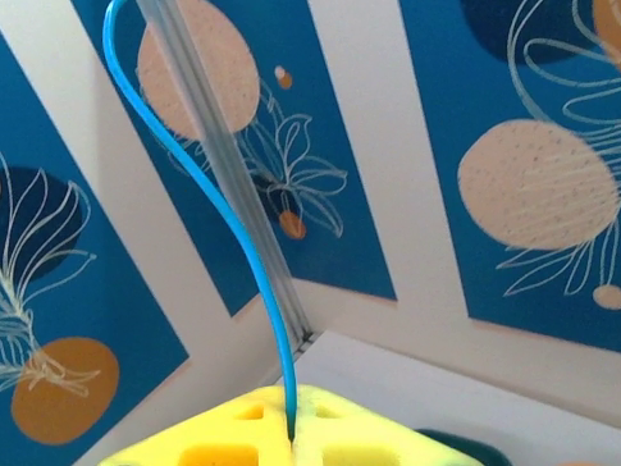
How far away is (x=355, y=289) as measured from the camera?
35.62 inches

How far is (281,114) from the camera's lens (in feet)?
2.516

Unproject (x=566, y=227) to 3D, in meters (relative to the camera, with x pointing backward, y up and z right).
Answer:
(-0.581, 0.007, 0.289)

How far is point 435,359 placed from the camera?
870 millimetres

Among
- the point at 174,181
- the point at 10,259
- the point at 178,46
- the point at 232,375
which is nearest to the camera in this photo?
the point at 10,259

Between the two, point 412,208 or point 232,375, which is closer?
point 412,208

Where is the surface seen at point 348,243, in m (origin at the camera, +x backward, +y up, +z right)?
(-0.842, -0.018, 0.063)

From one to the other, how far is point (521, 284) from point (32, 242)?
66.4 centimetres

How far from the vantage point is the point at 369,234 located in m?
0.797

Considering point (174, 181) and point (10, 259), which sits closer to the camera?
point (10, 259)

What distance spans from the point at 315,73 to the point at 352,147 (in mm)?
114

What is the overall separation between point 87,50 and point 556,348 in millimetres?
777

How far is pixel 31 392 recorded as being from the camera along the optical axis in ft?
2.280

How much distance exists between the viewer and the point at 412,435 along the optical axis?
2.87 inches

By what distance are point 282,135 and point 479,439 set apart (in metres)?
0.538

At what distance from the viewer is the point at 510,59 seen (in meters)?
0.514

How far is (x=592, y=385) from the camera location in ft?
2.259

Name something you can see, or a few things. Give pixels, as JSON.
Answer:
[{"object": "blue cable", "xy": [251, 246]}]
